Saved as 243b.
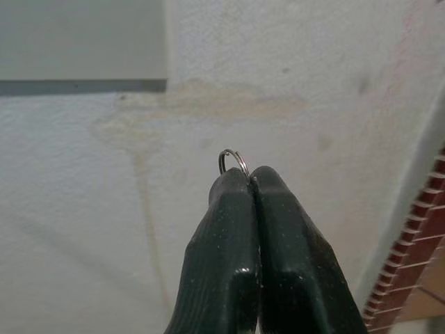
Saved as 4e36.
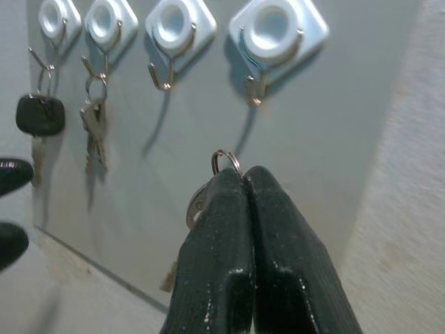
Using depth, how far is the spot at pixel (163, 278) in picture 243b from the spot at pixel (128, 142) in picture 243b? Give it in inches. 6.8
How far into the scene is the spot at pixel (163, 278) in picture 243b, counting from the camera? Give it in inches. 12.7
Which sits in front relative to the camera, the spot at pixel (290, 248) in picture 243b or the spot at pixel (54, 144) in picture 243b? spot at pixel (290, 248) in picture 243b
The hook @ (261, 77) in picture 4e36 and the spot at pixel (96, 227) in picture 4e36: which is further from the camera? spot at pixel (96, 227) in picture 4e36
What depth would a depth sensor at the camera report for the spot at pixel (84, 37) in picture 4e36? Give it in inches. 8.5
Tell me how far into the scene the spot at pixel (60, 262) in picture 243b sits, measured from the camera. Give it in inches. 11.5
